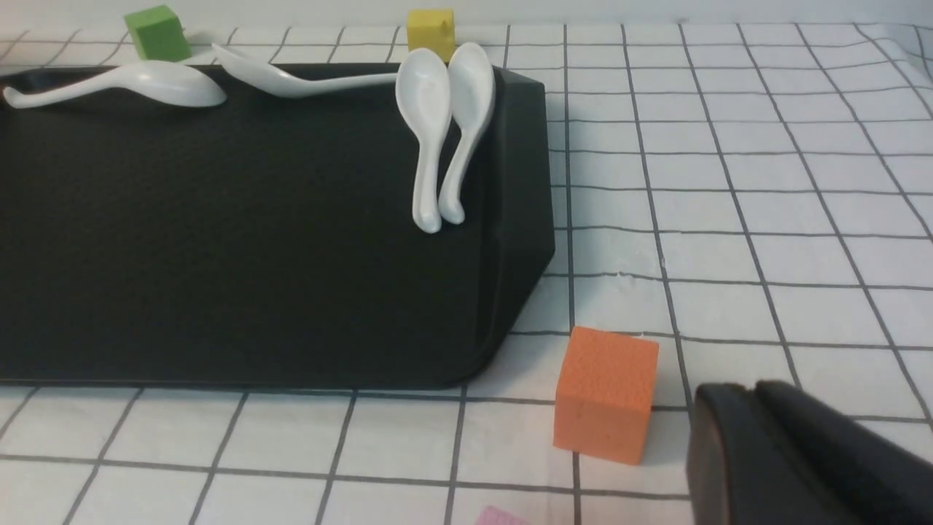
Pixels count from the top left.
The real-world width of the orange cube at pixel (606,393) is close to 1.3 inches.
